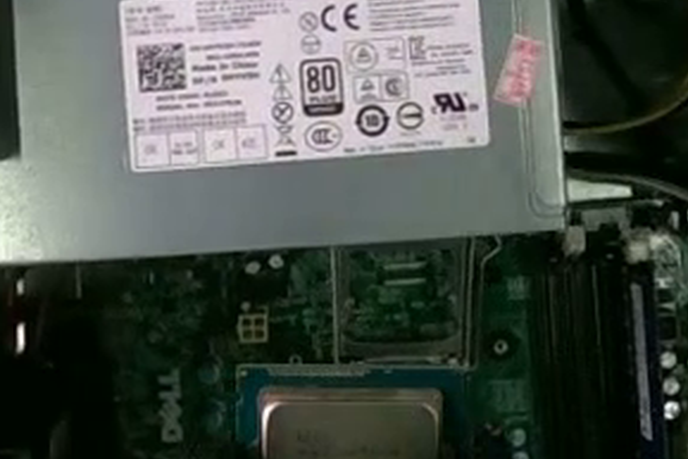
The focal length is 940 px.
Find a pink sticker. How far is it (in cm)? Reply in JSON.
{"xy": [517, 72], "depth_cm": 20.4}
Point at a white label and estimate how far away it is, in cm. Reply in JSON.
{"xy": [303, 58], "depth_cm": 20.4}
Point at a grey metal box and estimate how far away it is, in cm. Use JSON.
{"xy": [251, 181], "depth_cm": 20.3}
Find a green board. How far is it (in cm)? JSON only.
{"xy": [158, 348], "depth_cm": 34.4}
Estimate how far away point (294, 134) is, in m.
0.204
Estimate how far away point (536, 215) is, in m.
0.204
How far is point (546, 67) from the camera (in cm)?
20.5
